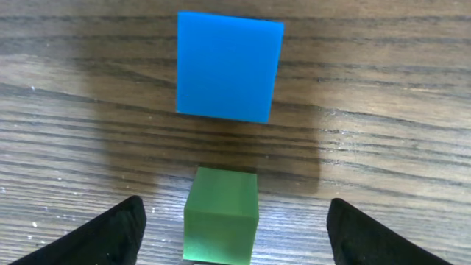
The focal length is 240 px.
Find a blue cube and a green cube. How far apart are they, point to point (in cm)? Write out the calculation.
Blue cube: at (229, 66), depth ≈ 6.3 cm
Green cube: at (220, 213), depth ≈ 8.2 cm
Difference across the image ≈ 4.5 cm
Depth difference = 8.2 - 6.3 = 1.9 cm
Total distance = sqrt(difference across the image^2 + depth difference^2) = sqrt(4.5^2 + 1.9^2) = 4.9 cm
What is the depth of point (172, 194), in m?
0.112
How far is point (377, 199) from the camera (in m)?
0.108
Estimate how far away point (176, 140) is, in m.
0.101
